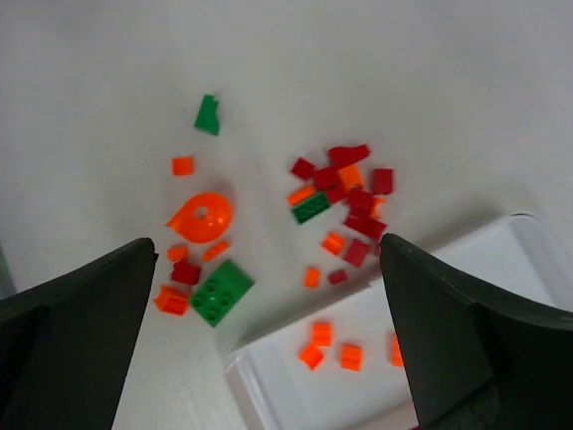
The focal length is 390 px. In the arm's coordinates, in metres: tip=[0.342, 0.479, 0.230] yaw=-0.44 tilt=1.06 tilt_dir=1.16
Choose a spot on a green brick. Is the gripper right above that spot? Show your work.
Green brick: pixel (226, 286)
Going straight down, the gripper lands at: (287, 256)
Offset right in the image ~ -0.050 m
Offset up in the image ~ -0.023 m
Image right, in the arm's axes = (cos(yaw), sin(yaw)) = (cos(-0.44), sin(-0.44)) = (0.905, -0.426)
Image up, in the arm's axes = (-sin(yaw), cos(yaw)) = (0.426, 0.905)
Move = offset right * image right + offset up * image up = -0.050 * (0.905, -0.426) + (-0.023) * (0.426, 0.905) = (-0.055, 0.000) m
Goal = tip + move = (0.342, 0.479) + (-0.055, 0.000) = (0.287, 0.479) m
Length of the move = sqrt((-0.055)**2 + 0.000**2) = 0.055 m
Lined up (within 0.02 m)? 0.055 >= 0.02, so no
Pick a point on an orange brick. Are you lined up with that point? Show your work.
Orange brick: pixel (350, 352)
Going straight down, the gripper lands at: (287, 256)
Offset right in the image ~ 0.051 m
Offset up in the image ~ -0.077 m
Image right, in the arm's axes = (cos(yaw), sin(yaw)) = (cos(-0.44), sin(-0.44)) = (0.905, -0.426)
Image up, in the arm's axes = (-sin(yaw), cos(yaw)) = (0.426, 0.905)
Move = offset right * image right + offset up * image up = 0.051 * (0.905, -0.426) + (-0.077) * (0.426, 0.905) = (0.013, -0.091) m
Goal = tip + move = (0.342, 0.479) + (0.013, -0.091) = (0.355, 0.388) m
Length of the move = sqrt(0.013**2 + (-0.091)**2) = 0.092 m
Lined up (within 0.02 m)? 0.092 >= 0.02, so no
